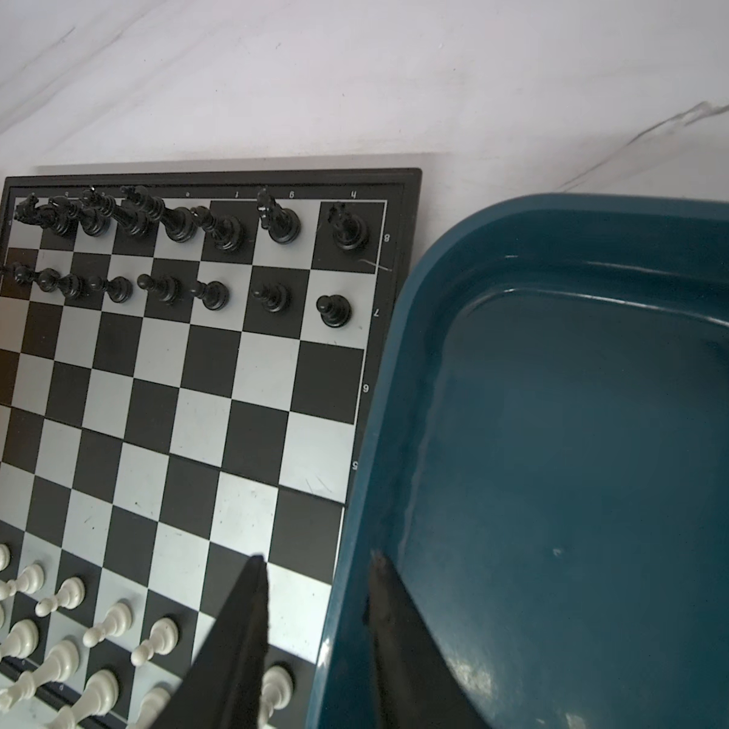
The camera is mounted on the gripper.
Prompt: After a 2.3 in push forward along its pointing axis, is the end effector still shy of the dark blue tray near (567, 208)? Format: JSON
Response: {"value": true}

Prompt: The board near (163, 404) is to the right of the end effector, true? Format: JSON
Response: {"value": false}

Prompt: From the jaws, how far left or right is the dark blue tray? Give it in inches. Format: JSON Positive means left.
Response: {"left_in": -3.4}

